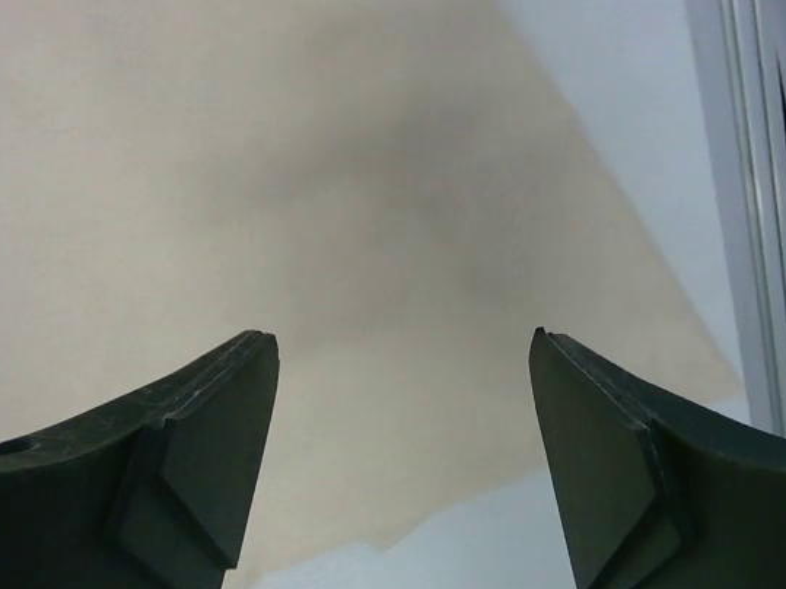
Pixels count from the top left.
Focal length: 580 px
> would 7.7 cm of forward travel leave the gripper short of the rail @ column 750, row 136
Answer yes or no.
yes
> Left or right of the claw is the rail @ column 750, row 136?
right
